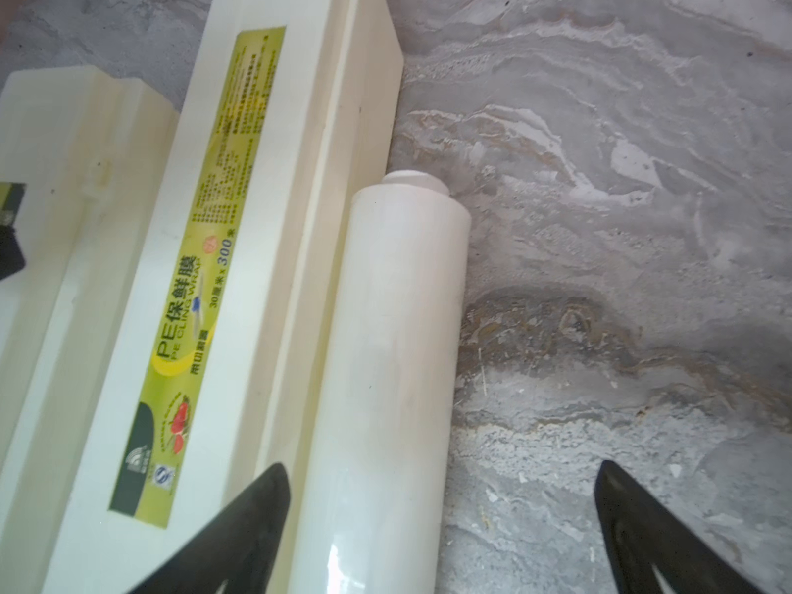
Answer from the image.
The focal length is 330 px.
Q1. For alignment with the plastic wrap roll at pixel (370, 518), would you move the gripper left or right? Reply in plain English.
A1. The plastic wrap roll at pixel (370, 518) lies to the gripper's left.

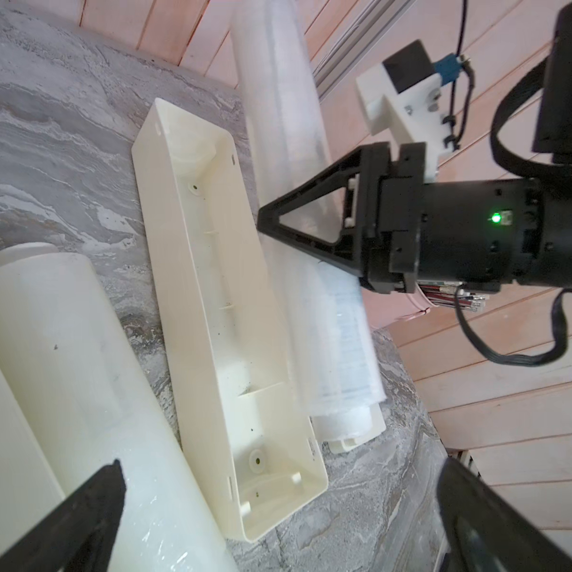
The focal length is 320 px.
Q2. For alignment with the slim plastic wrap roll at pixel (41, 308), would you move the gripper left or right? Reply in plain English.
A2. The slim plastic wrap roll at pixel (41, 308) lies to the gripper's left.

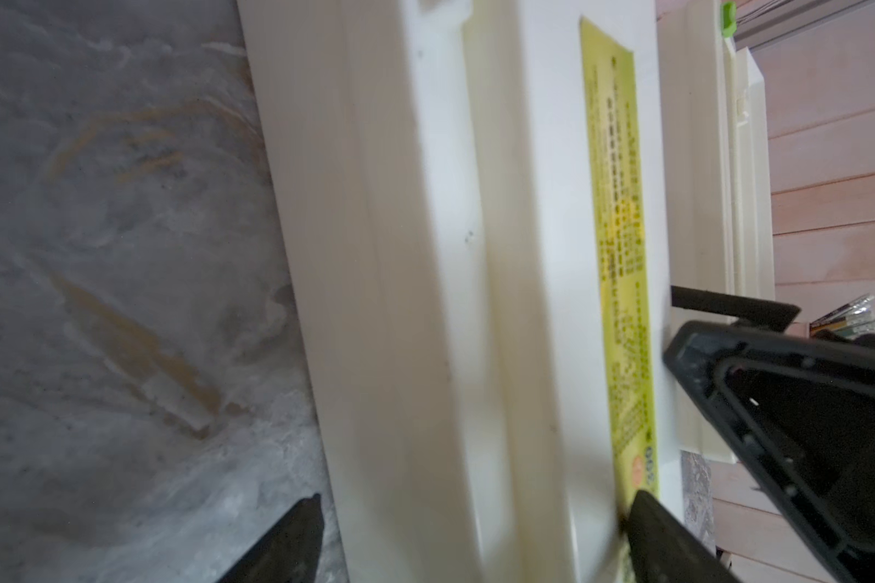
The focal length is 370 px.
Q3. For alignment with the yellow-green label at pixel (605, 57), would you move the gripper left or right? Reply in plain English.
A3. The yellow-green label at pixel (605, 57) lies to the gripper's right.

